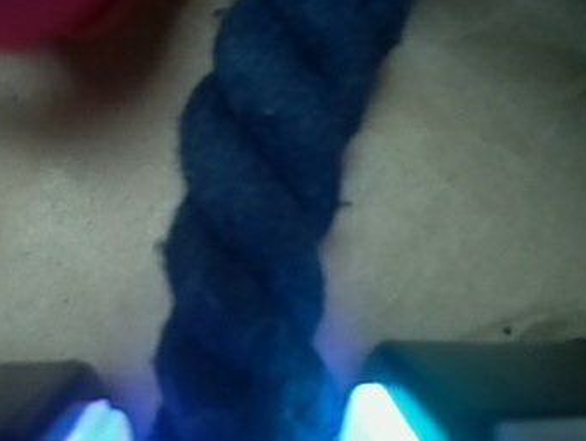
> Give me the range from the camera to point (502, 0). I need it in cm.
About 7.0 centimetres
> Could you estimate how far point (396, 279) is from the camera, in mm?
About 66 millimetres
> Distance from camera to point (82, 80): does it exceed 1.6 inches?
Yes
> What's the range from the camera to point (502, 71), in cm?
About 6.9 centimetres
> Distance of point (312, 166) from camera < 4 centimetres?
No
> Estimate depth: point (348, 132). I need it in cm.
About 6.8 centimetres
